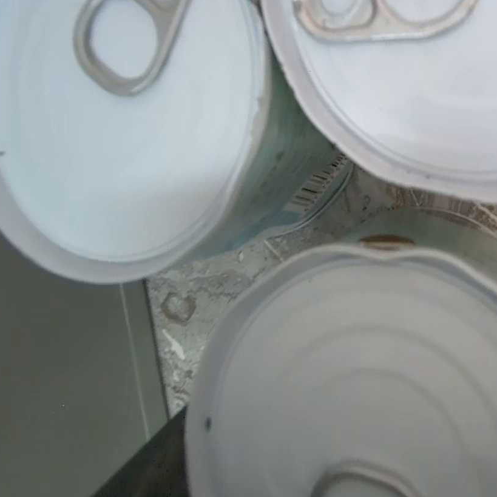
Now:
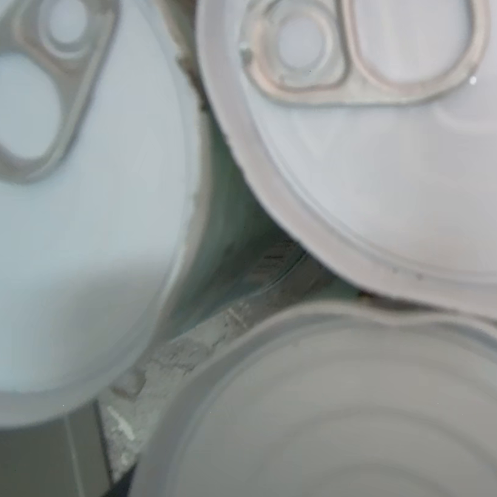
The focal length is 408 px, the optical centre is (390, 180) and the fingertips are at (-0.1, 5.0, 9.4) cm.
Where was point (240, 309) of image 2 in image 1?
[278, 244]
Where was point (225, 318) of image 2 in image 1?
[265, 252]
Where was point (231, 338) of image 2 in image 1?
[268, 270]
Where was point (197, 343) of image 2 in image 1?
[240, 275]
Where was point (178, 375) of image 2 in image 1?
[224, 302]
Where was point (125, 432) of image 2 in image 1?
[177, 352]
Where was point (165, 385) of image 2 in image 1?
[212, 311]
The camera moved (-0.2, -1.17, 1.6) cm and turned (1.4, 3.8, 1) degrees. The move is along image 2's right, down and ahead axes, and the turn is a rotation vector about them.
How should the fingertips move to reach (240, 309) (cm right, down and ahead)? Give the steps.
In image 1: (278, 244)
Lens distortion: small
Without the rotation = (278, 244) rotated by (-1.4, -3.8, -1) degrees = (249, 258)
Shift in y = 258 - 309 = -51 px
Pixels from centre = 258 - 180 = 78 px
Depth = (focal length * move down - pixels from centre * move ahead) / shift = (408 * (-1.17) - 78 * 1.6) / (-51) = (-477.36 - 124.8) / (-51) = -602.16 / (-51) = 11.8 cm
Right of the camera ~ -4.3 cm
Down from the camera ~ 3.5 cm
From the fingertips = (right, down, depth) - fingertips = (-4.3, 3.5, 11.8) - (-0.1, 5.0, 9.4) = (-4.2, -1.5, 2.4) cm
If I closed now, would that point be between the fingertips? no
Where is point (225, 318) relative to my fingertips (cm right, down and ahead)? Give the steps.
In image 1: (265, 252)
Lens distortion: small
Without the rotation = (265, 252) rotated by (-1.4, -3.8, -1) degrees = (235, 267)
Shift in y = 267 - 318 = -51 px
Pixels from centre = 267 - 180 = 87 px
Depth = (focal length * move down - pixels from centre * move ahead) / shift = (408 * (-1.17) - 87 * 1.6) / (-51) = (-477.36 - 139.2) / (-51) = -616.56 / (-51) = 12.1 cm
Right of the camera ~ -4.9 cm
Down from the camera ~ 3.8 cm
From the fingertips = (right, down, depth) - fingertips = (-4.9, 3.8, 12.1) - (-0.1, 5.0, 9.4) = (-4.8, -1.2, 2.7) cm
If I closed now, would that point be between the fingertips? no
